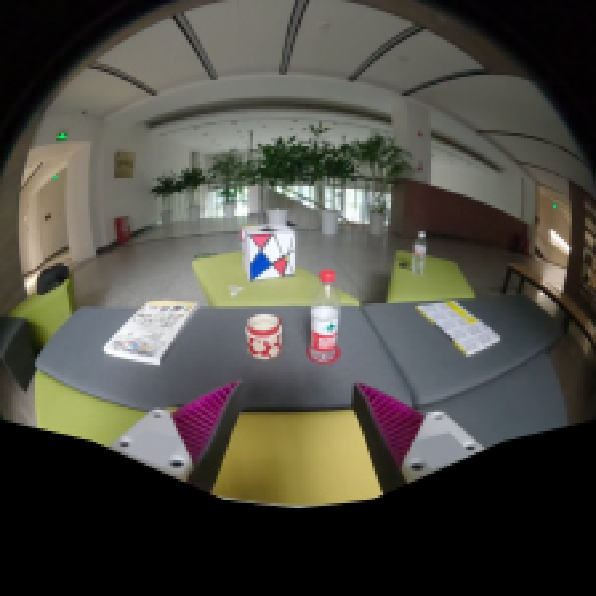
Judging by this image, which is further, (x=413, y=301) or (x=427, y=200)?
(x=427, y=200)

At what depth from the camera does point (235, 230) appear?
172.34 inches

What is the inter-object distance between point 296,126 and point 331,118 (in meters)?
1.36

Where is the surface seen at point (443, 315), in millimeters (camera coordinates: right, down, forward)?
(543, 68, 751)

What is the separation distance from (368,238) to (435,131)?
14.556 feet

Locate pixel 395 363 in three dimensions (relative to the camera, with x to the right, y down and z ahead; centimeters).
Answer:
(26.3, 17.9, 57.7)

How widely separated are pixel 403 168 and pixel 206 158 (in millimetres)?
8906

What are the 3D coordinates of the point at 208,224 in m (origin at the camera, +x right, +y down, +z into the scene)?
(-2.131, -1.725, 5.076)

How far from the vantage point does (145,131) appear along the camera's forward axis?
149.45 inches

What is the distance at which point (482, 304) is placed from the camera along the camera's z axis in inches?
34.18

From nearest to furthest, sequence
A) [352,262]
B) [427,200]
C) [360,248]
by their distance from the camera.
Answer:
1. [352,262]
2. [360,248]
3. [427,200]

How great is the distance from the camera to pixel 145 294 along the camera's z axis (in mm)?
1787

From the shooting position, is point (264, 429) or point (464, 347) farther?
point (464, 347)

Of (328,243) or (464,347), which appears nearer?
(464,347)

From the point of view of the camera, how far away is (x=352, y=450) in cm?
31.0

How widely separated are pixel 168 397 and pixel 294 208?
5.58 meters

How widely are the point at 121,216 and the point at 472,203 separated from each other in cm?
825.6

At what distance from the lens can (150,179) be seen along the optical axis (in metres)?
4.92

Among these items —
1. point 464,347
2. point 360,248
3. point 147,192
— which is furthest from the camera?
point 147,192

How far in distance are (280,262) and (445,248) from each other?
403.4 cm

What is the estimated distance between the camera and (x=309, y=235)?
386.3cm

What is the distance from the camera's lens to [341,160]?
133.60 inches

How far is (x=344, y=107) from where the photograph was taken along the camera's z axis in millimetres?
4147
